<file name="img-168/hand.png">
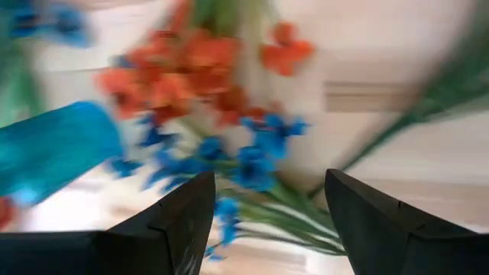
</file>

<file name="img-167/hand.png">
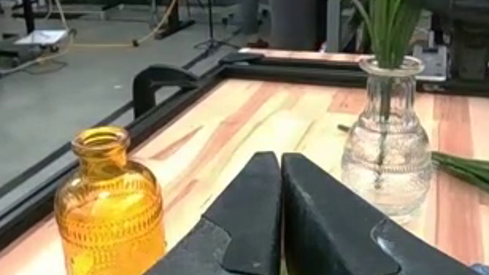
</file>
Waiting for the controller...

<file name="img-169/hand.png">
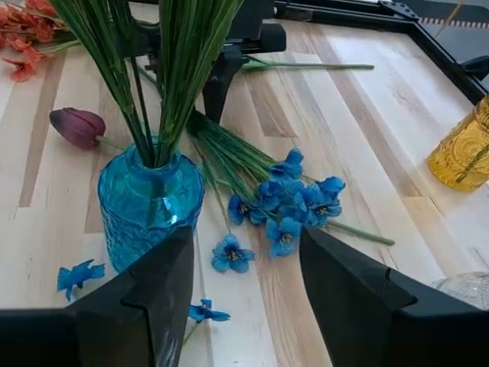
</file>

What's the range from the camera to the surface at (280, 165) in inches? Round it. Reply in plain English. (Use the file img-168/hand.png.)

The surface at (280, 165) sits 8 inches from the camera.

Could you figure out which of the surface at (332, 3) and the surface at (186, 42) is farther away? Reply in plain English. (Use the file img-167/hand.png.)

Looking at the surface at (332, 3) and the surface at (186, 42), the one further back is the surface at (186, 42).

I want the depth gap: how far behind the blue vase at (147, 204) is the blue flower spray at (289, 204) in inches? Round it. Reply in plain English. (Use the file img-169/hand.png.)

Compared with the blue vase at (147, 204), the blue flower spray at (289, 204) is farther from the lens by 4 inches.

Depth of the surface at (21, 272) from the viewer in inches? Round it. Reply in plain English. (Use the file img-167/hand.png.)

Seen from the camera, the surface at (21, 272) lies at a depth of 15 inches.

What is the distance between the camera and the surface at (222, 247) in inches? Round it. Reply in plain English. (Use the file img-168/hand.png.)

Measured from the camera, the surface at (222, 247) is 12 inches away.

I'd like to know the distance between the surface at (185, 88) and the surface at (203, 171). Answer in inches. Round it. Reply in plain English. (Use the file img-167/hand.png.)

Straight-line distance, the surface at (185, 88) to the surface at (203, 171): 9 inches.

